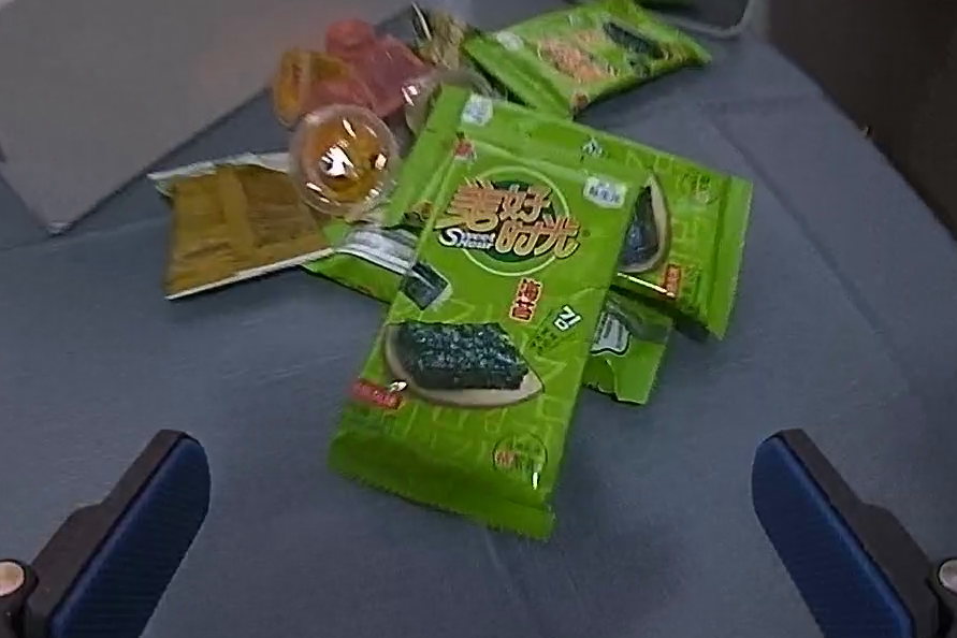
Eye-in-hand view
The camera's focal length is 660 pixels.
110 millimetres: is the green seaweed packet seen at (458, 410) wider than that?
a. Yes
b. No
b.

Give me the longest visible dimension of the green seaweed packet seen at (458, 410).
a. 131 millimetres
b. 65 millimetres
a.

Range to the green seaweed packet seen at (458, 410)?
a. 212 millimetres
b. 100 millimetres
a.

